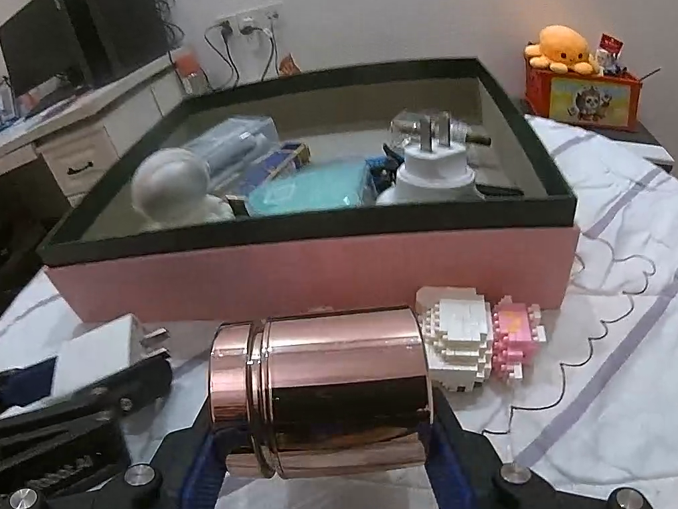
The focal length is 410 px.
Operator: Is the rose-gold metal cylinder at (x=324, y=390) too wide to fit between gripper fingers opened all the way to 20 mm?
Robot: Yes
Operator: Which side of the rose-gold metal cylinder at (x=324, y=390) is the orange plush at (x=563, y=45) on in the image, left or right?
Robot: Right
Operator: As seen in the frame, should the orange plush at (x=563, y=45) be carried up or down to reach the rose-gold metal cylinder at (x=324, y=390)?
Robot: Down
Operator: Camera-relative depth: does the rose-gold metal cylinder at (x=324, y=390) move closer or farther to get to the orange plush at (x=563, y=45)?
Robot: Farther
